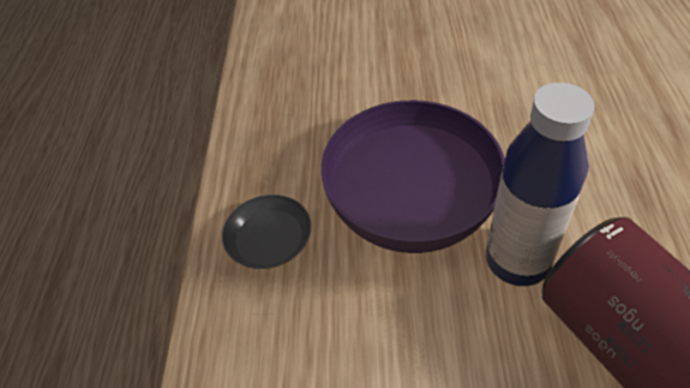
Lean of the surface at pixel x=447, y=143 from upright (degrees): 90
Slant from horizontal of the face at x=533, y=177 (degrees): 71
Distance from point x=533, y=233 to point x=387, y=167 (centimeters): 14.6
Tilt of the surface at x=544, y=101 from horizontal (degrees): 0
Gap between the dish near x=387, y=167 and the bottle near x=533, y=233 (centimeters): 0.5
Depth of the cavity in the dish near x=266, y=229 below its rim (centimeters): 0.9
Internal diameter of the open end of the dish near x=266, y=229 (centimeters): 6.1
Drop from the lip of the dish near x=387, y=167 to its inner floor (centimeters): 2.2
